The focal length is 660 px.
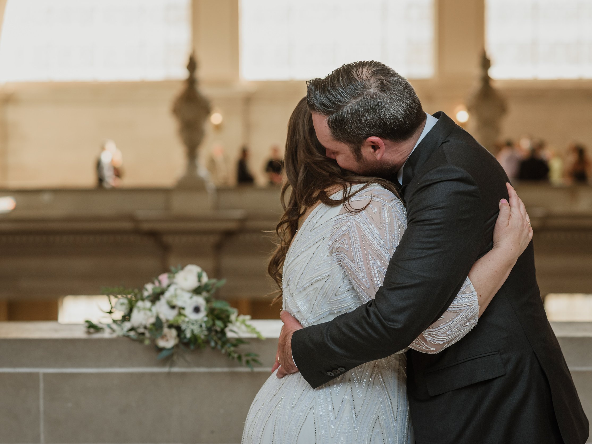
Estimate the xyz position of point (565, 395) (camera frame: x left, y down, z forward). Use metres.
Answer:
(-0.77, 0.50, 1.90)

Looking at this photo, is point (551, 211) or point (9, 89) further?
point (9, 89)

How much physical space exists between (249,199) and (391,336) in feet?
39.5

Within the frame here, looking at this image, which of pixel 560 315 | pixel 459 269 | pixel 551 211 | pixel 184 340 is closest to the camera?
pixel 459 269

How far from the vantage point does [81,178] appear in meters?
22.2

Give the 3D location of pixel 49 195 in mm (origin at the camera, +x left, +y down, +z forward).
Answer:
(5278, -565, 14164)

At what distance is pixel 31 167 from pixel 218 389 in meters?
20.8

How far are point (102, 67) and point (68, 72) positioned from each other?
3.86ft

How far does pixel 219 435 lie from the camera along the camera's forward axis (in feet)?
11.4

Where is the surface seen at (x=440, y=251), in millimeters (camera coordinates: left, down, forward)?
(-366, 74, 1678)

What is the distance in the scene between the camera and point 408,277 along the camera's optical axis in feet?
5.51

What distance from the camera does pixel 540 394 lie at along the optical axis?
6.12 feet

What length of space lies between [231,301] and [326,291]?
14366mm

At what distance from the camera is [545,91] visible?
20570 mm

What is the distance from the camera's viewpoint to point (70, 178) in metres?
22.2

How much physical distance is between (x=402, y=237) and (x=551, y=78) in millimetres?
21377

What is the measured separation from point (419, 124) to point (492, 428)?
0.87 metres

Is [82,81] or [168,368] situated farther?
[82,81]

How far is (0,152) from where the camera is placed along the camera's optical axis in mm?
21986

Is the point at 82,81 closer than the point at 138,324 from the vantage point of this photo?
No

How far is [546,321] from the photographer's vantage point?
1925 millimetres

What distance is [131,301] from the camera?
3.50 metres

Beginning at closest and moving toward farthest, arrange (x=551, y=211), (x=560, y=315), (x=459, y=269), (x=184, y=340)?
(x=459, y=269) < (x=184, y=340) < (x=551, y=211) < (x=560, y=315)
